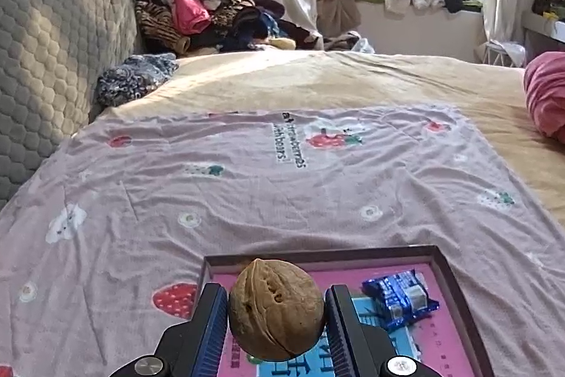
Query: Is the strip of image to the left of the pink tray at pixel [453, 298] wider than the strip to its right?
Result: yes
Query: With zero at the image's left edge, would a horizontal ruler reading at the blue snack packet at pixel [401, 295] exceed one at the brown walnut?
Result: yes
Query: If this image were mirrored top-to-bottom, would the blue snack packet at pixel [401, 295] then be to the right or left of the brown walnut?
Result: right
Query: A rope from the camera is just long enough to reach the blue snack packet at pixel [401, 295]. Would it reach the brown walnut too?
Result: yes
